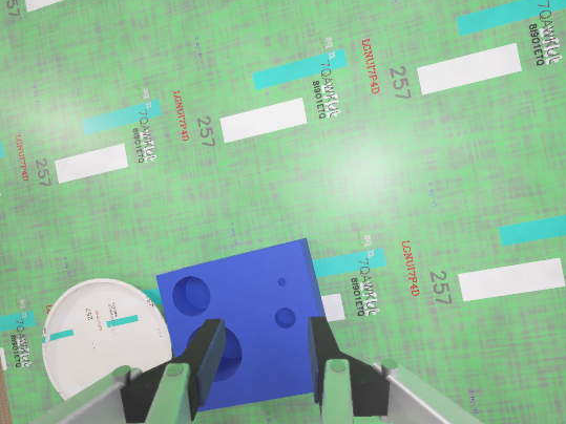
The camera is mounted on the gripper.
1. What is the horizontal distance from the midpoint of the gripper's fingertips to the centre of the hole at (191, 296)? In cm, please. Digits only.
8
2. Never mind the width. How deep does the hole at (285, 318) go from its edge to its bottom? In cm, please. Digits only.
1
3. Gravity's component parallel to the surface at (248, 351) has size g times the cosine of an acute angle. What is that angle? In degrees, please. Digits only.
90
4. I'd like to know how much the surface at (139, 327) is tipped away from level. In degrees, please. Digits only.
0
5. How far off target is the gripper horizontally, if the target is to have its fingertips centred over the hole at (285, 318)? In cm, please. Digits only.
3
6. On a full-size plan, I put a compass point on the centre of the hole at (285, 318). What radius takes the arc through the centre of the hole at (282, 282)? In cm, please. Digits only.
3
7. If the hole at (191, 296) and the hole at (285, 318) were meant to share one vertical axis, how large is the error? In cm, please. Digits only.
8
